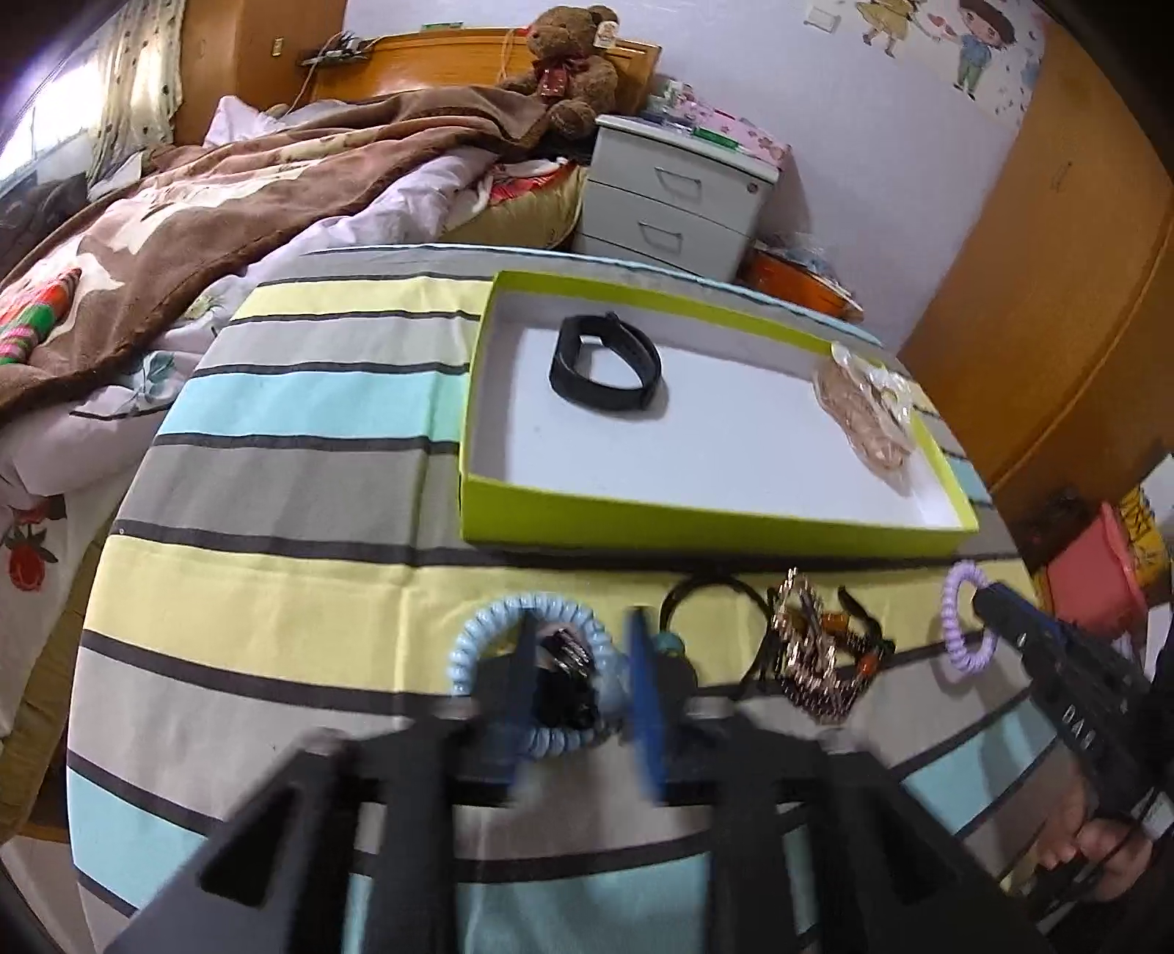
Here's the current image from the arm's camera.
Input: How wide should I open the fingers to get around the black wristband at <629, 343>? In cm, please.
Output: 5.2cm
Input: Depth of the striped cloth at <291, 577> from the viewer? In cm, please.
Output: 13.3cm
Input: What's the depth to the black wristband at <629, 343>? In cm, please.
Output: 22.9cm
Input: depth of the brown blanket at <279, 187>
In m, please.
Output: 0.516m
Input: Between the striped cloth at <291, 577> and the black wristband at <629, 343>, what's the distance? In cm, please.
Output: 19.5cm
